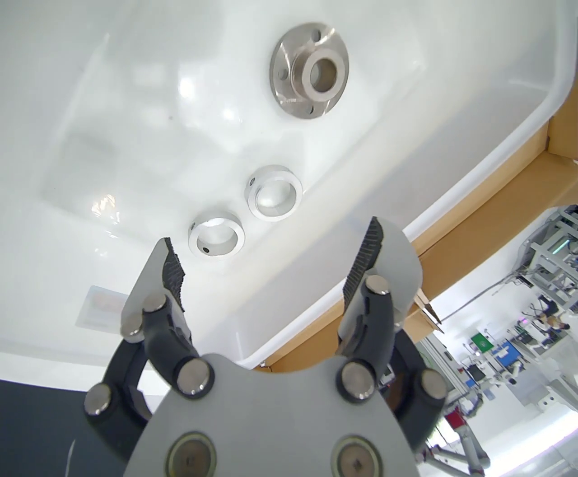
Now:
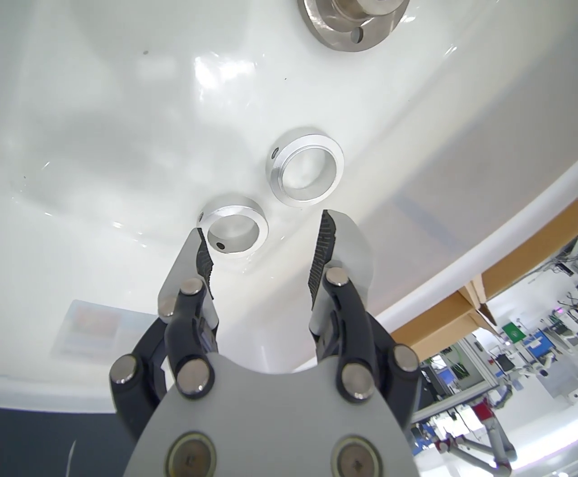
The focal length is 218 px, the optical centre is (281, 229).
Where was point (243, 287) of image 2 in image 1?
[223, 287]
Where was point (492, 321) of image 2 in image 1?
[438, 321]
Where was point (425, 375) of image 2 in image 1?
hidden
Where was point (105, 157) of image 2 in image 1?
[124, 181]
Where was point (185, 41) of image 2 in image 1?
[191, 108]
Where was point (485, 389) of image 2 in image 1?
[456, 397]
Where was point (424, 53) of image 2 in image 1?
[359, 116]
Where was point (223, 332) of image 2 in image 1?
[203, 329]
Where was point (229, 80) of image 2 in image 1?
[220, 133]
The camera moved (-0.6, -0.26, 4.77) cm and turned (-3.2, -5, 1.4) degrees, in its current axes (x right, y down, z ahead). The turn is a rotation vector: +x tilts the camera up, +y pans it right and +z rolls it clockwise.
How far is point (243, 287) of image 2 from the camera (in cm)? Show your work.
Same point in image 1: (223, 287)
Lens distortion: small
Without the rotation = (223, 287) rotated by (3.2, 5, -1.4) degrees = (245, 274)
Disparity in y = 274 - 287 = -13 px
Pixels from centre = 274 - 229 = 45 px
Depth = (focal length * move down - pixels from centre * move ahead) / disparity = (218 * (-0.26) - 45 * 4.77) / (-13) = (-56.68 - 214.65) / (-13) = -271.33 / (-13) = 20.9 cm
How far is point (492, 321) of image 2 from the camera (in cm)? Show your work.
Same point in image 1: (438, 321)
Lens distortion: too large to triangulate
Depth ≈ 27.6 cm
